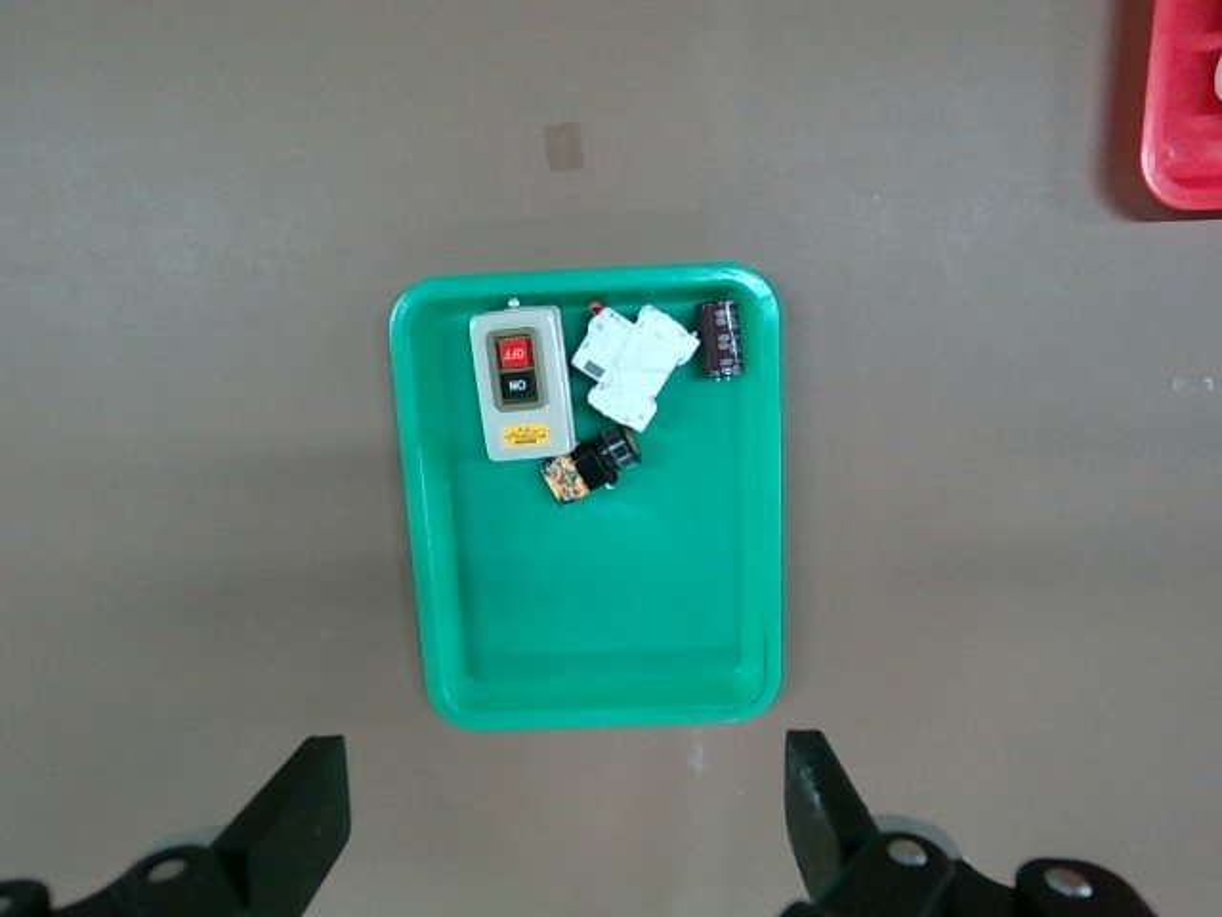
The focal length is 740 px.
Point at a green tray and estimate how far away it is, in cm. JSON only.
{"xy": [592, 633], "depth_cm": 56.8}
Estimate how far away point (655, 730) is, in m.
0.59
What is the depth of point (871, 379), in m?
0.53
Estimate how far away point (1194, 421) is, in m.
0.53
